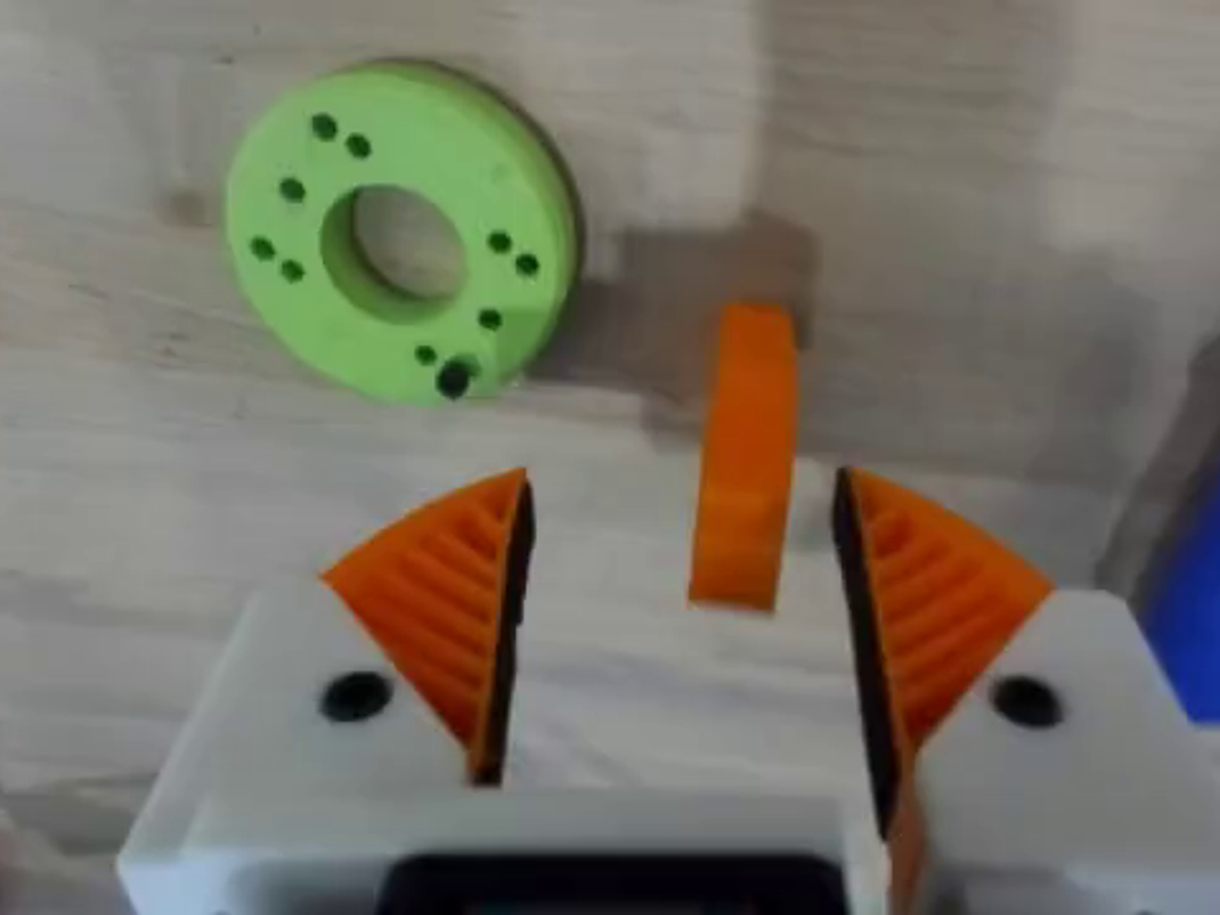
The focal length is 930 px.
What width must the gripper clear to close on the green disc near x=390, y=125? A gripper closing on the green disc near x=390, y=125 needs an opening of about 3.4 inches.
